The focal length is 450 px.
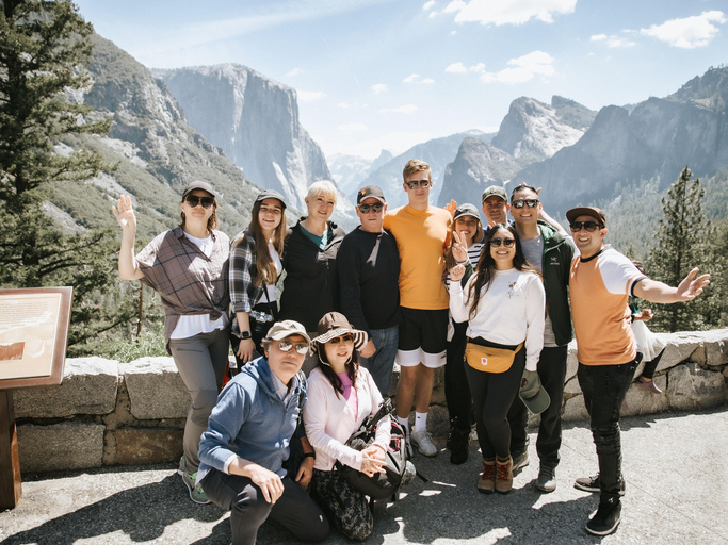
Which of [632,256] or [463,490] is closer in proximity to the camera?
[463,490]

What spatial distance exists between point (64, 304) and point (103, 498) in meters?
1.44

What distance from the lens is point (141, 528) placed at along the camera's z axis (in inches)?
118

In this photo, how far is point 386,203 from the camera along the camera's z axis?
3660mm

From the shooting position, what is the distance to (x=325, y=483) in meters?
2.98

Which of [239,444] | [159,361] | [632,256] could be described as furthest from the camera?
[632,256]

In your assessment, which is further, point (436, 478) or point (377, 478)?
point (436, 478)

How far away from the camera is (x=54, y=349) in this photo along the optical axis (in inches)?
125

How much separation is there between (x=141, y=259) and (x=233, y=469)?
1.67 metres

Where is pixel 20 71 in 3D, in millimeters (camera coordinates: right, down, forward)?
(-10861, -6372, 14619)

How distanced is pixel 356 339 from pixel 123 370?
2061 mm

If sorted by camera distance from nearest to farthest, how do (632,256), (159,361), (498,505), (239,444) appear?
(239,444), (498,505), (159,361), (632,256)

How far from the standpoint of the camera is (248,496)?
2524 mm

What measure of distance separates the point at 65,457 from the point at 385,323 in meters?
2.76

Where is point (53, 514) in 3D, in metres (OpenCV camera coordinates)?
(-2.10, 1.64, 3.12)

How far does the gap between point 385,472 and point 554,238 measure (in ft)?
7.19

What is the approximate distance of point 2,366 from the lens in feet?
10.0

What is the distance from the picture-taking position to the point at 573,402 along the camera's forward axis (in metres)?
4.65

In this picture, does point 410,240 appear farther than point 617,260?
Yes

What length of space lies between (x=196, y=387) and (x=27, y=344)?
3.79 feet

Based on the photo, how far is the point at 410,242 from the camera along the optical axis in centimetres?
376

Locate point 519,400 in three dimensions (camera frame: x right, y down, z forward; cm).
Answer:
(128, 105, 363)

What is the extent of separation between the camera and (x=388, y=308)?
12.1ft
